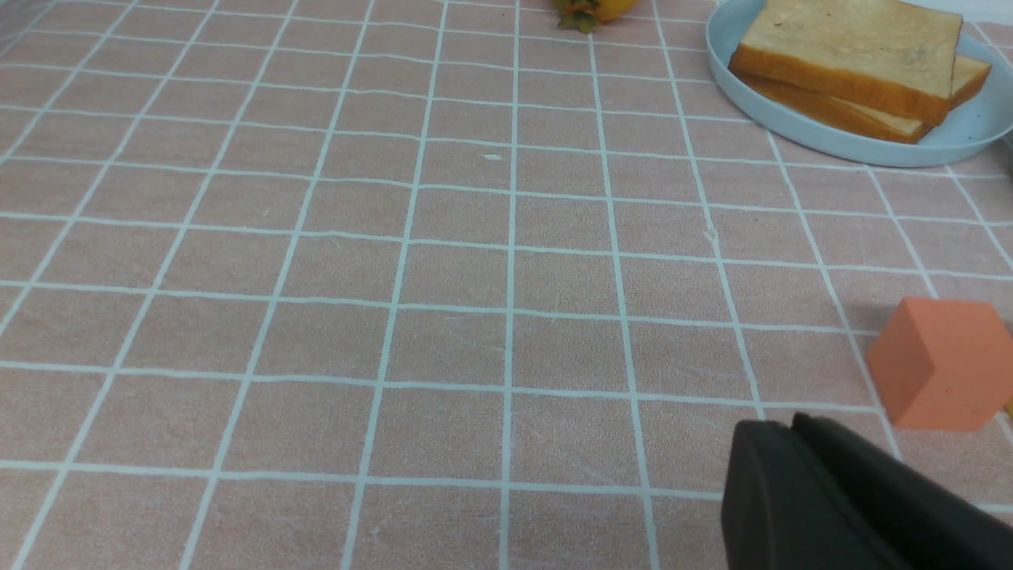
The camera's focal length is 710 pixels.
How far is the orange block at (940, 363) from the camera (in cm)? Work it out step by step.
True span ≈ 4.9 cm
Edge pixels: (937, 429), (943, 300)
Span in the image = √((943 - 937)² + (429 - 300)²) = 129 px
Distance = focal length × true span / span in the image = 710 × 4.9 / 129 = 27.0 cm
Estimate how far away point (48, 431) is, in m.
0.247
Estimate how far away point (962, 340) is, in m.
0.262
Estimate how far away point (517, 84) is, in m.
0.426
